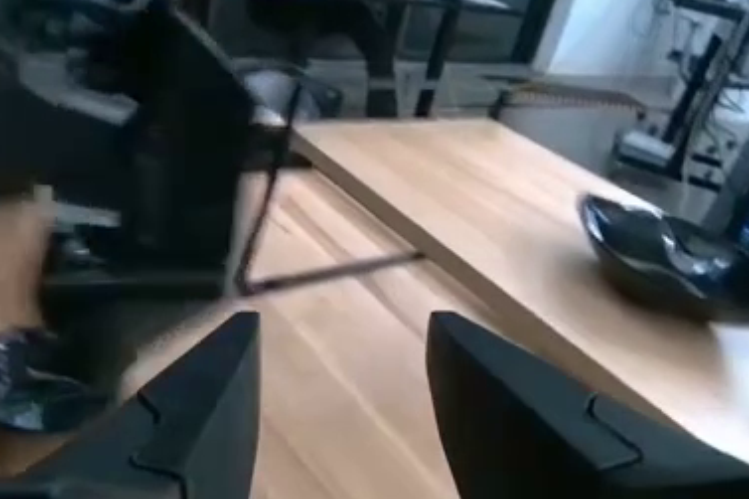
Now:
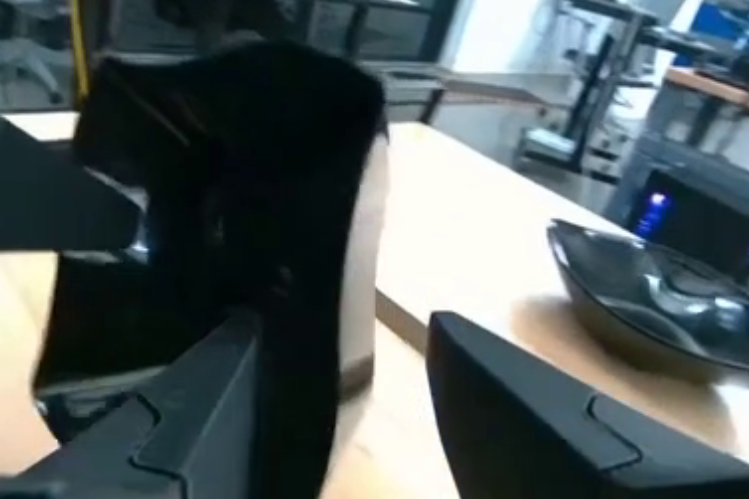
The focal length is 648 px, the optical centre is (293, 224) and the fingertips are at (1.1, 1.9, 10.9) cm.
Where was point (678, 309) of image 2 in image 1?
[686, 266]
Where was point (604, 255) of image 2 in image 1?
[631, 224]
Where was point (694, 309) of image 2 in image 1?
[698, 266]
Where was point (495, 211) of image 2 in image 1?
[552, 201]
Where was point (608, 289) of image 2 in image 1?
[629, 249]
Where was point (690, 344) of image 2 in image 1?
[690, 291]
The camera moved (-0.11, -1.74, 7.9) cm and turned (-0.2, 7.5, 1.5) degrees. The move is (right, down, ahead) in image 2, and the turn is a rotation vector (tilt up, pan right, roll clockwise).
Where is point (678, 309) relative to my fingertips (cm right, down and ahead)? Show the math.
Match in image 1: (686, 266)
Lens distortion: small
With the camera's turn undone = (686, 266) rotated by (0.2, -7.5, -1.5) degrees = (579, 252)
Parallax in x = 579 - 678 = -99 px
Pixels from centre = 579 - 293 = 286 px
Depth = (focal length · move right - pixels from centre · move ahead) / parallax = (648 · (-0.11) - 286 · 7.9) / (-99) = (-71.28 - 2259.4) / (-99) = -2330.68 / (-99) = 23.5 cm
Right of the camera = (x - centre x) · depth / focal length = (678 - 293) · 23.5 / 648 = 14.0 cm
Down from the camera = (y - centre y) · depth / focal length = (309 - 224) · 23.5 / 648 = 3.1 cm
From the fingertips = (right, down, depth) - fingertips = (14.0, 3.1, 23.5) - (1.1, 1.9, 10.9) = (12.9, 1.2, 12.6) cm
Between the fingers? no
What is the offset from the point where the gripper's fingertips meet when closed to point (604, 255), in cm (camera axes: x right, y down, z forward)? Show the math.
Match in image 1: (631, 224)
Lens distortion: small
With the camera's turn undone = (631, 224) rotated by (0.2, -7.5, -1.5) degrees = (529, 215)
Parallax in x = 529 - 604 = -75 px
Pixels from centre = 529 - 293 = 236 px
Depth = (focal length · move right - pixels from centre · move ahead) / parallax = (648 · (-0.11) - 236 · 7.9) / (-75) = (-71.28 - 1864.4) / (-75) = -1935.68 / (-75) = 25.8 cm
Right of the camera = (x - centre x) · depth / focal length = (604 - 293) · 25.8 / 648 = 12.4 cm
Down from the camera = (y - centre y) · depth / focal length = (255 - 224) · 25.8 / 648 = 1.2 cm
From the fingertips = (right, down, depth) - fingertips = (12.4, 1.2, 25.8) - (1.1, 1.9, 10.9) = (11.3, -0.7, 14.9) cm
Between the fingers? no
